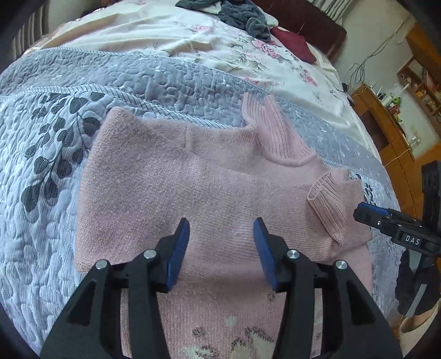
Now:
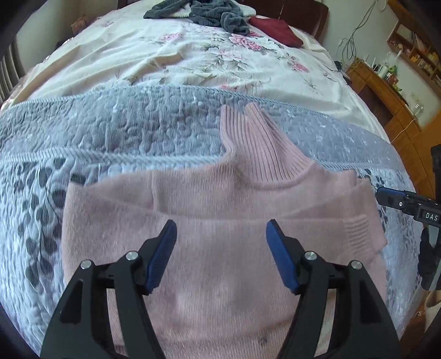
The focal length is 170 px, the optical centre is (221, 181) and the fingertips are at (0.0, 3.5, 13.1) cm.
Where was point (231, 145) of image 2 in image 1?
[252, 121]
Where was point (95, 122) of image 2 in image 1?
[139, 74]
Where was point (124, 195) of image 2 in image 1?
[162, 132]
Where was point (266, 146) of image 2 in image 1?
[279, 130]
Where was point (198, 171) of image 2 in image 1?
[226, 132]
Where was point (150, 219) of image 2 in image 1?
[183, 156]
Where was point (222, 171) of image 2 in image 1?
[245, 137]
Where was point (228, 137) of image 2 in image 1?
[249, 116]
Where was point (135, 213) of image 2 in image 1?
[172, 146]
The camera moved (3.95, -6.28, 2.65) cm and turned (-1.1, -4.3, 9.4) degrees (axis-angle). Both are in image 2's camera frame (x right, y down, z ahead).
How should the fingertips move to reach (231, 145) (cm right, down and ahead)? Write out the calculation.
Match in image 1: (252, 121)
Lens distortion: too large to triangulate
Depth by eye ≈ 22.5 cm
Right of the camera = (x - centre x) · depth / focal length = (231 - 221) · 22.5 / 170 = 1.3 cm
Down from the camera = (y - centre y) · depth / focal length = (145 - 181) · 22.5 / 170 = -4.8 cm
Offset = (right, down, depth) - fingertips = (1.3, -4.8, 22.5) - (0.0, 3.5, 13.1) = (1.3, -8.3, 9.4) cm
Between the fingers? no
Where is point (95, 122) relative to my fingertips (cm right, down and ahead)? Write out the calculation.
Match in image 1: (139, 74)
Lens distortion: too large to triangulate
Depth by eye ≈ 17.7 cm
Right of the camera ≈ -17.5 cm
Down from the camera ≈ -8.2 cm
Offset = (right, down, depth) - fingertips = (-17.5, -8.2, 17.7) - (0.0, 3.5, 13.1) = (-17.5, -11.7, 4.6) cm
Between the fingers? no
